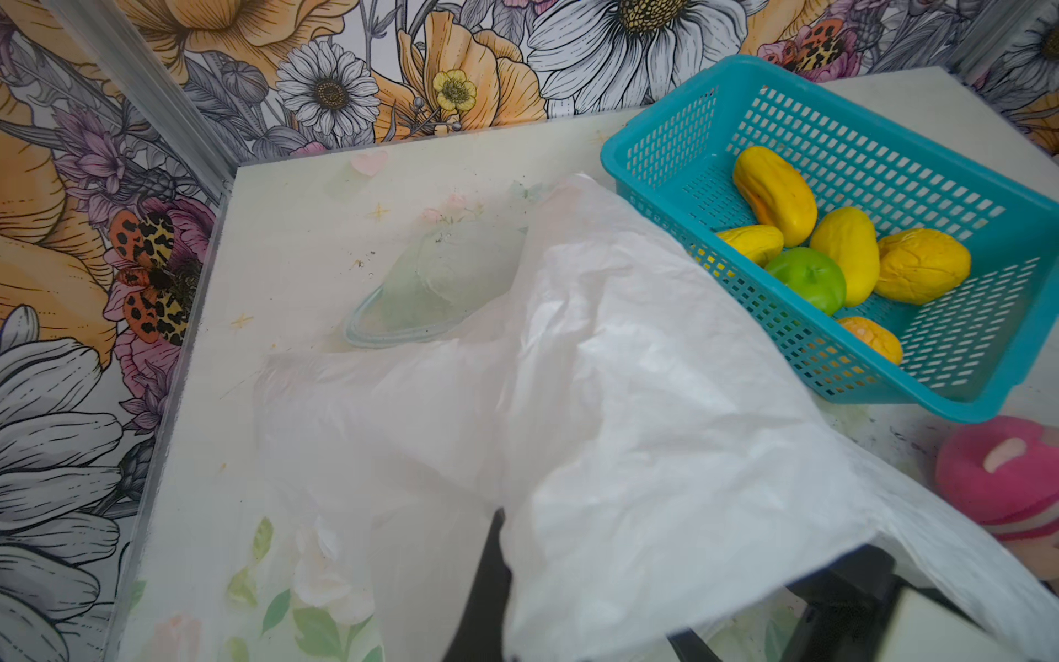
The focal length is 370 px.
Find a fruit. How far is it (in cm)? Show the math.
Position in the image: (844, 238)
Endpoints: (828, 214), (872, 288)
Size in pixels = sqrt((872 - 828)^2 + (288 - 214)^2) = 86 px
Physical size: about 8.8 cm
Depth = focal length * physical size / size in pixels = 370 * 8.8 / 86 = 37.9 cm
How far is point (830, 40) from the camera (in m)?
0.568
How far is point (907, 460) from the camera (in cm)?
33.9
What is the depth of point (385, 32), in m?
0.462
